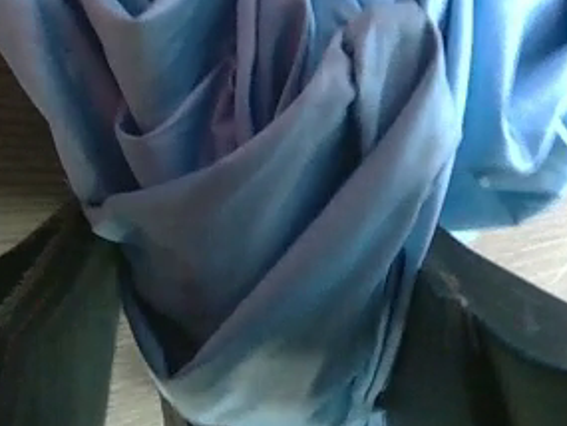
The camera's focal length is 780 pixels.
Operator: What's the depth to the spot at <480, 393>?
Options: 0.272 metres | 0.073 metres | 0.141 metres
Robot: 0.073 metres
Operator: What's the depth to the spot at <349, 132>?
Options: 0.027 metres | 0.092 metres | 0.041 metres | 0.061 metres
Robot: 0.092 metres
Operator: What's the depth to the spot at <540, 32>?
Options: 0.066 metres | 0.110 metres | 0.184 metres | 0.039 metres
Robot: 0.110 metres
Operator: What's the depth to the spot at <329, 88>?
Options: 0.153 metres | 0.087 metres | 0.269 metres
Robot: 0.087 metres
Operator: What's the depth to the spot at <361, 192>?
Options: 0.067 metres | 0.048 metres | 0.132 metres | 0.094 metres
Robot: 0.094 metres
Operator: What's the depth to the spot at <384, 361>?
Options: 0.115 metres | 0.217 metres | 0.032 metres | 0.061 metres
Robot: 0.115 metres
